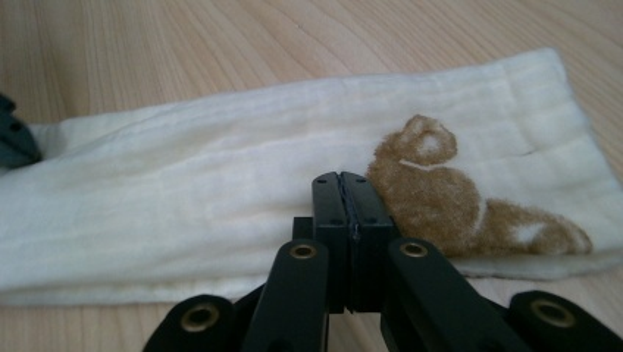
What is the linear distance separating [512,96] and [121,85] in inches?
6.60

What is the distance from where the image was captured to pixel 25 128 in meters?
0.111

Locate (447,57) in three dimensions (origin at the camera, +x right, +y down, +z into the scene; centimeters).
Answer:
(6.1, -5.3, 14.3)

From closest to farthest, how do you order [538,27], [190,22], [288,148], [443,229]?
[443,229] → [288,148] → [538,27] → [190,22]

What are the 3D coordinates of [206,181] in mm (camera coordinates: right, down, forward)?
(-33, 2, 101)

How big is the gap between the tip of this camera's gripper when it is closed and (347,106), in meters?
0.032

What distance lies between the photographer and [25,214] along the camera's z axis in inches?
3.89

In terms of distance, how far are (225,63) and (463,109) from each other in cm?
10.7

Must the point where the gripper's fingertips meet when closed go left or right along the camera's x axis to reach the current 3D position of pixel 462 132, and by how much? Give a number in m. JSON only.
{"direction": "right", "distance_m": 0.040}

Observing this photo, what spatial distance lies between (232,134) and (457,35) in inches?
4.48

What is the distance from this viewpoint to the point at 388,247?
0.069 metres

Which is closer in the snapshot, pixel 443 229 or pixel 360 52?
pixel 443 229

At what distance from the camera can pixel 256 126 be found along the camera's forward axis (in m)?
0.117

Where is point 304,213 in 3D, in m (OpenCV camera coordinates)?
(-0.002, 0.011, 0.096)

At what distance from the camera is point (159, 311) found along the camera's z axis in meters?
0.096

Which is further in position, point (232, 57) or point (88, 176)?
point (232, 57)

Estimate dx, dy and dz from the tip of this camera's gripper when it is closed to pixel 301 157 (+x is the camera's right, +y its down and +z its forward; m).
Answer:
(-0.012, -0.012, -0.007)

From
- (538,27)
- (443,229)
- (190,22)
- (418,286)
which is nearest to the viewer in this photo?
(418,286)

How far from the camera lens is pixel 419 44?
14.7 cm

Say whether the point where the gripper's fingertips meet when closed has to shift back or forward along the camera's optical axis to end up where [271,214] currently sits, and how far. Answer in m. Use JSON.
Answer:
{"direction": "back", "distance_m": 0.017}

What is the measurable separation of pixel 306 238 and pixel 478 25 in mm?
137

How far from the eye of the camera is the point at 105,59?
16.2 centimetres

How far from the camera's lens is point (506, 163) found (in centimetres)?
9.7

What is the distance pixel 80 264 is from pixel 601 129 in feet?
0.609

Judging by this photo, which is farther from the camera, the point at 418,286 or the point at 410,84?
the point at 410,84

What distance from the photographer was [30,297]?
0.101m

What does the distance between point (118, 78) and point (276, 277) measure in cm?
14.5
